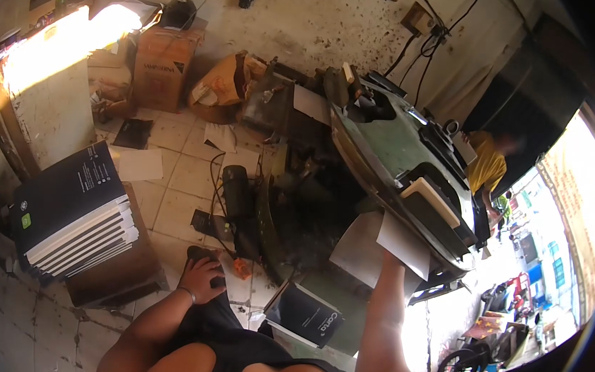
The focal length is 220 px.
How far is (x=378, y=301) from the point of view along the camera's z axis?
44.6 centimetres

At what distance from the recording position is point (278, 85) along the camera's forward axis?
0.830 meters

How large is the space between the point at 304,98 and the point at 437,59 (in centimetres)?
125.4

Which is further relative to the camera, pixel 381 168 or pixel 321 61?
pixel 321 61

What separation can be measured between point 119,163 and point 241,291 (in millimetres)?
996

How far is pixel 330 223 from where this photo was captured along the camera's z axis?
3.803 ft

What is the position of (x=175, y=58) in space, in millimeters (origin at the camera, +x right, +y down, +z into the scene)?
(-711, -781, 1026)

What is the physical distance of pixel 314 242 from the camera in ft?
3.644

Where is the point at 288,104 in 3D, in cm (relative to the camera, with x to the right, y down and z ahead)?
(-2.9, -30.8, 79.9)

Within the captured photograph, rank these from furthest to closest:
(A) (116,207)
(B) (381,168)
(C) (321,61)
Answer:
1. (C) (321,61)
2. (B) (381,168)
3. (A) (116,207)

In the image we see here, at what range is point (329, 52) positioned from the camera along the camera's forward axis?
139.1 centimetres

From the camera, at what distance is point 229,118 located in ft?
5.018

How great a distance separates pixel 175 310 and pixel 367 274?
23.98 inches

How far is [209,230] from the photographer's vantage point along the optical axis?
110.3 centimetres

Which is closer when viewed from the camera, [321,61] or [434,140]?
[434,140]

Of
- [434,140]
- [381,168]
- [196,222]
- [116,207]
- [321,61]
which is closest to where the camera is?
[116,207]

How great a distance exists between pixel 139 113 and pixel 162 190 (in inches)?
23.04

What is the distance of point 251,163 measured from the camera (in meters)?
1.472

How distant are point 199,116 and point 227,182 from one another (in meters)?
0.579

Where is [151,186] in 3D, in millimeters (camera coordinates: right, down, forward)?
(-802, -1, 1041)

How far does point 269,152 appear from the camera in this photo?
63.72 inches

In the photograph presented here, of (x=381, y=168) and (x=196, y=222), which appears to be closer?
(x=381, y=168)

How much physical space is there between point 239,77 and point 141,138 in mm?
731
